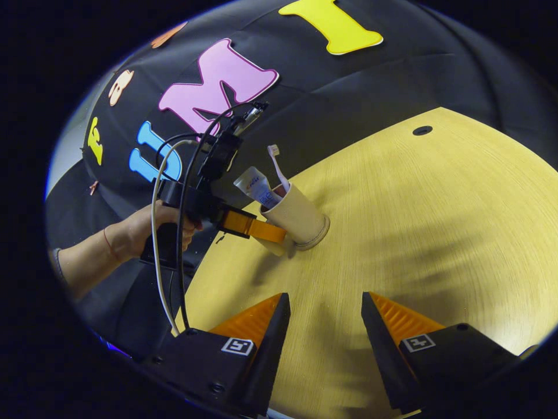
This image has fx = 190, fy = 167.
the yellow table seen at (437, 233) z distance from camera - 15.5 centimeters
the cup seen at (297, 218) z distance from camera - 30.3 centimeters
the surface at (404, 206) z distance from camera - 22.1 centimeters
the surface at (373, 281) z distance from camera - 17.9 centimeters
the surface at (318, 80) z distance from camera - 38.4 centimeters
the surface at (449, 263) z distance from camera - 12.1 centimeters
